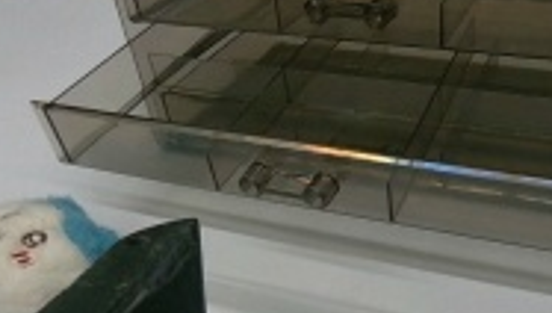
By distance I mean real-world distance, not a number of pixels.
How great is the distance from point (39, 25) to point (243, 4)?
31.0 cm

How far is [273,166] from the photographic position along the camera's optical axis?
0.23 meters

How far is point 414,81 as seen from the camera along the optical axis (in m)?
0.27

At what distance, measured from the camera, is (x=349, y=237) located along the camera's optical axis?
0.893ft

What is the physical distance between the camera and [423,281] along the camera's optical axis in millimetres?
243

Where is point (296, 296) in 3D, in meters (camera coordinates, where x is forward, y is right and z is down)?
(0.248, 0.008, 0.054)

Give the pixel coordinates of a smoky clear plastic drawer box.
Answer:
(399, 51)

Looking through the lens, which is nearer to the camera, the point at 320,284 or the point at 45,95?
the point at 320,284

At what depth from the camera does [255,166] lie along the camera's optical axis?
236 millimetres

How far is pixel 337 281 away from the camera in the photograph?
0.25 metres

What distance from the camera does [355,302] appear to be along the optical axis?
239 millimetres

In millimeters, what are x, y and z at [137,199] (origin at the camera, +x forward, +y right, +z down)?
(321, -64, 21)

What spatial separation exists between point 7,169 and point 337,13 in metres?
0.20

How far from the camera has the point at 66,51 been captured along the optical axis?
1.609 feet

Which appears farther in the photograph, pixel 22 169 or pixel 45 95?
pixel 45 95

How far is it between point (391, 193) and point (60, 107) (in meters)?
0.14

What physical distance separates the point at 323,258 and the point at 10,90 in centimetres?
27.3

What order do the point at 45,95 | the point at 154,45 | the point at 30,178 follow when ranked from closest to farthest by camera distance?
the point at 154,45, the point at 30,178, the point at 45,95
